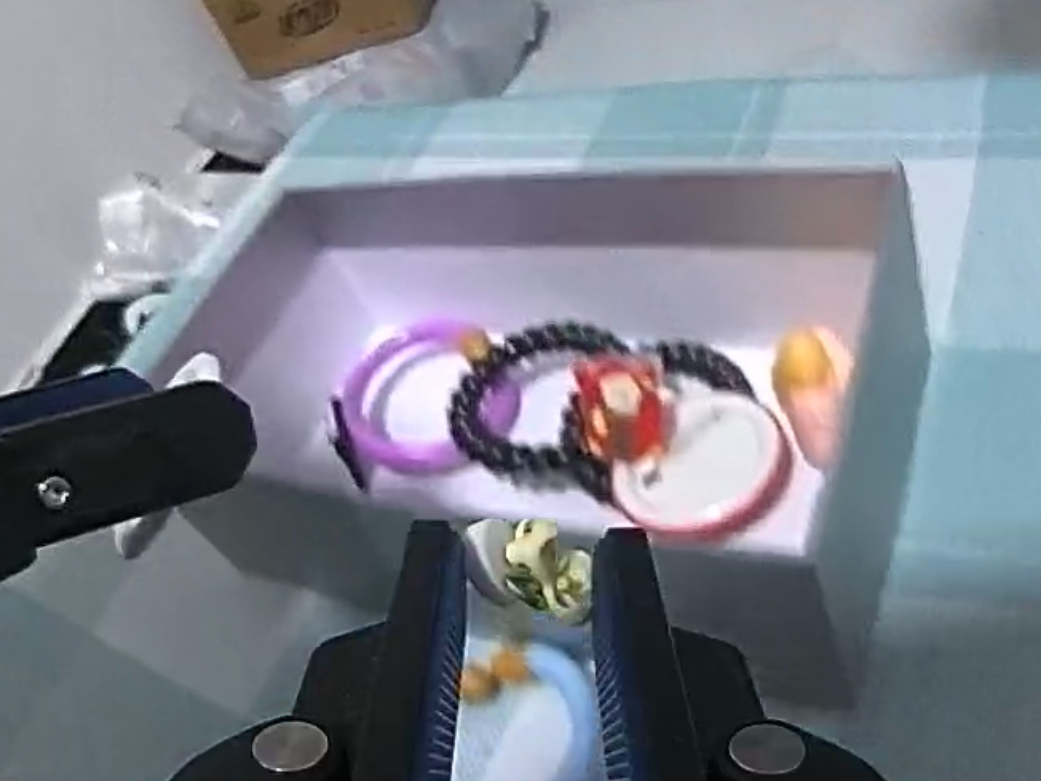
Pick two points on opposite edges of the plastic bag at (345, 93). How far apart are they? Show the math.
Real span ≈ 45.9 cm
Edges: (222, 152), (540, 3)
Span in pixels = √((540 - 222)² + (152 - 3)²) = 351 px
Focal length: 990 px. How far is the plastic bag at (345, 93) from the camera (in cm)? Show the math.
Depth = focal length · real span / span in pixels = 990 · 45.9 / 351 = 129.5 cm
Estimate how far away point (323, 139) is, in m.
0.428
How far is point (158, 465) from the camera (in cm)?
13.9
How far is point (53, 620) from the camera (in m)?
0.279
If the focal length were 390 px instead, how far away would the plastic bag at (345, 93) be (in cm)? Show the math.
Depth = focal length · real span / span in pixels = 390 · 45.9 / 351 = 51.0 cm
